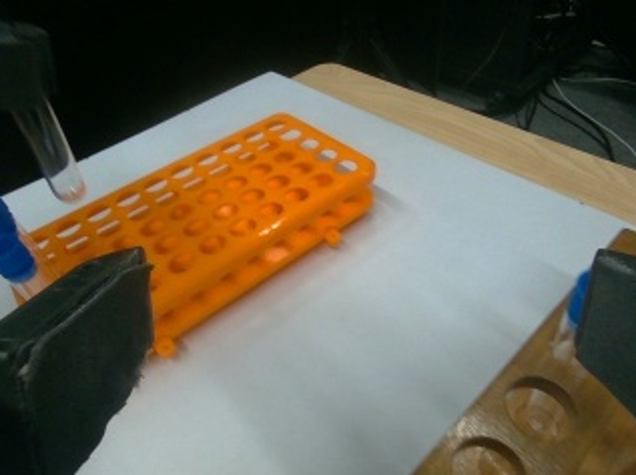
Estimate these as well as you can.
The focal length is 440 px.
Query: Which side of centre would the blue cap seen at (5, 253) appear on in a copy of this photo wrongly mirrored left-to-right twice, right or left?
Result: Left
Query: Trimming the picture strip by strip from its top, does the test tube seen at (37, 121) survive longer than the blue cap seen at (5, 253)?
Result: No
